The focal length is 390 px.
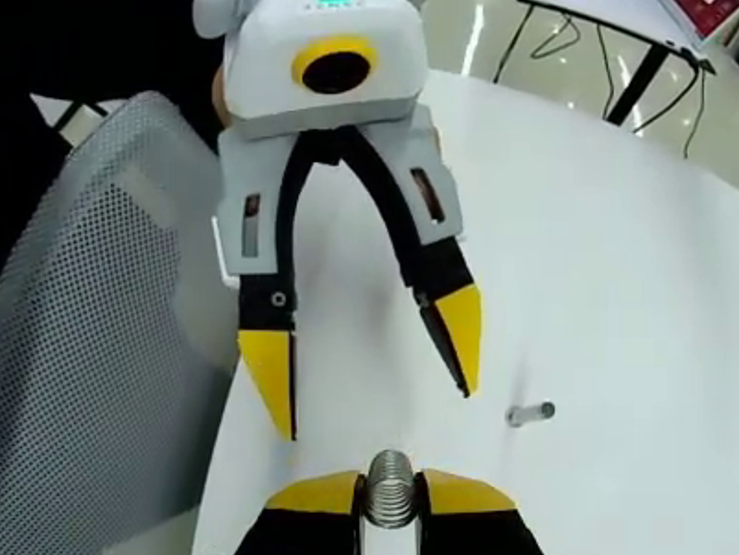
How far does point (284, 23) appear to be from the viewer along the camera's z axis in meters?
0.094

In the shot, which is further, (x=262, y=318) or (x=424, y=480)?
(x=262, y=318)

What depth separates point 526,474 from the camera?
25.2 cm

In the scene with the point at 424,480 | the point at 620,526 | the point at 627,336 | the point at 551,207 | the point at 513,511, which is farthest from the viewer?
the point at 551,207

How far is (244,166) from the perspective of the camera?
148 millimetres

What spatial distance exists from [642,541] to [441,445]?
0.723 feet

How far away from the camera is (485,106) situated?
41.2cm

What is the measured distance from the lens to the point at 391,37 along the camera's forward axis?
4.11 inches

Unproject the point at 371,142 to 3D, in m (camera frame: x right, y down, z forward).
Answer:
(0.001, -0.057, 0.159)

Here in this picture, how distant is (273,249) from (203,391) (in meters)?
0.203

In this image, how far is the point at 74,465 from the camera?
179 millimetres

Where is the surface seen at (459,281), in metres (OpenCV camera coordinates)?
(0.037, 0.001, 0.159)

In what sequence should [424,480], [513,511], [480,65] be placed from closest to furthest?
[513,511], [424,480], [480,65]

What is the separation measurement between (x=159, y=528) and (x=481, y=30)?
94.01 inches

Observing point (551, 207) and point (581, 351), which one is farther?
point (551, 207)

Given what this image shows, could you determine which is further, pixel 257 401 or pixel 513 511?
pixel 257 401

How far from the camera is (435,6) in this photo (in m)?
1.924

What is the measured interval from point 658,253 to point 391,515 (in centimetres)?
40.4

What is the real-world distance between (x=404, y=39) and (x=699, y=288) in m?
0.430

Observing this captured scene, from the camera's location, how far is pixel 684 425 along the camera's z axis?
0.263 m

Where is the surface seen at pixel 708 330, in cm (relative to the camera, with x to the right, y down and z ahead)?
(37.1, 5.1, 30.4)

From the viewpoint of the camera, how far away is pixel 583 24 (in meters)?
1.881

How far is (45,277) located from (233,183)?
0.445 feet
